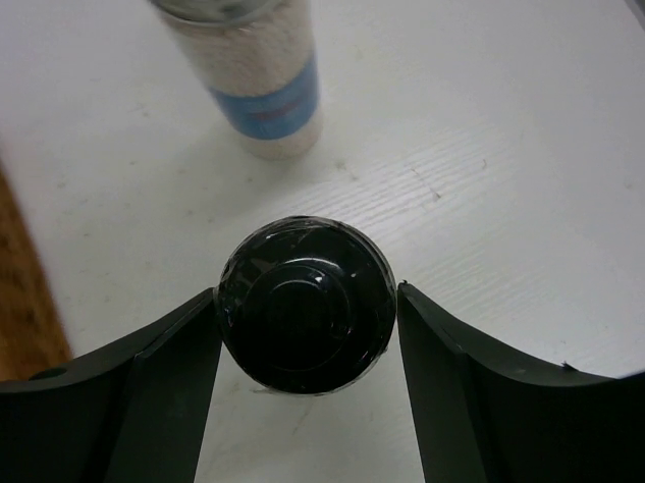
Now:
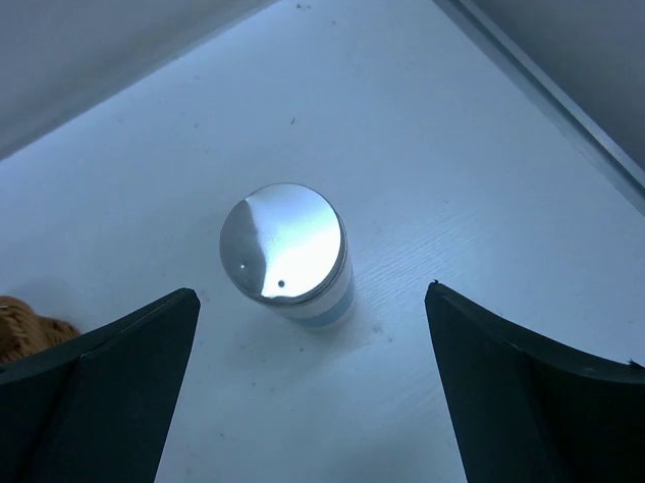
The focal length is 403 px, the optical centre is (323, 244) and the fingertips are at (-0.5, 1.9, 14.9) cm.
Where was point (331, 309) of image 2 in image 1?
[281, 92]
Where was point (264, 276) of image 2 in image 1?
out of view
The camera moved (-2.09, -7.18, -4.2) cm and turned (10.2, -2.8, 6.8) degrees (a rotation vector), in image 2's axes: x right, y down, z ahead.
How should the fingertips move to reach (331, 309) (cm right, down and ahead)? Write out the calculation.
In image 1: (281, 92)
Lens distortion: small
Corrected for the turn = (281, 92) rotated by (-10.2, 2.8, -6.8) degrees = (290, 174)
Parallax in y = 174 - 309 = -135 px
Pixels from centre = 174 - 244 = -70 px
Depth = (focal length * move down - pixels from centre * move ahead) / parallax = (403 * (-7.18) - (-70) * (-4.2)) / (-135) = (-2893.54 - 294) / (-135) = -3187.54 / (-135) = 23.6 cm
Right of the camera = (x - centre x) * depth / focal length = (331 - 323) * 23.6 / 403 = 0.5 cm
Down from the camera = (y - centre y) * depth / focal length = (309 - 244) * 23.6 / 403 = 3.8 cm
From the fingertips = (right, down, depth) - fingertips = (0.5, 3.8, 23.6) - (-0.5, 1.9, 14.9) = (1.0, 1.9, 8.7) cm
If I closed now, would that point be between the fingertips? no
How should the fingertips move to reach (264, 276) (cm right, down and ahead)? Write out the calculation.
In image 1: out of view, so can't triangulate
Depth by eye: about 18.1 cm
Right of the camera = (x - centre x) * depth / focal length = (264 - 323) * 18.1 / 403 = -2.6 cm
Down from the camera = (y - centre y) * depth / focal length = (276 - 244) * 18.1 / 403 = 1.4 cm
From the fingertips = (right, down, depth) - fingertips = (-2.6, 1.4, 18.1) - (-0.5, 1.9, 14.9) = (-2.1, -0.5, 3.2) cm
If I closed now, would that point be between the fingertips? no
